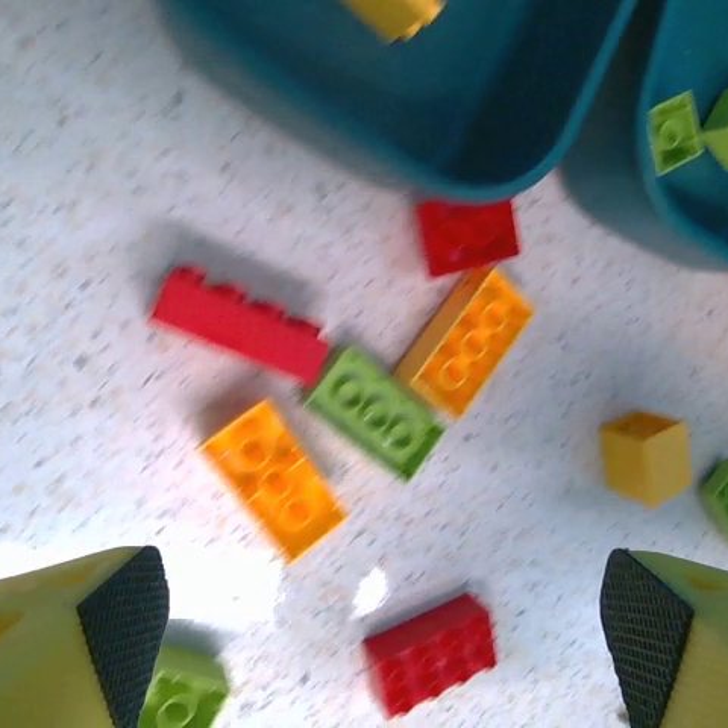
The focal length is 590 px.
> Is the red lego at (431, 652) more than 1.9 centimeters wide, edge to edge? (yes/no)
Yes.
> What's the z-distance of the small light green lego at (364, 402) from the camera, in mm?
259
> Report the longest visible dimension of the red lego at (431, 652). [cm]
6.4
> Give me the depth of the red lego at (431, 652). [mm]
280
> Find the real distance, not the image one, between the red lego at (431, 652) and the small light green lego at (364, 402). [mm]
126
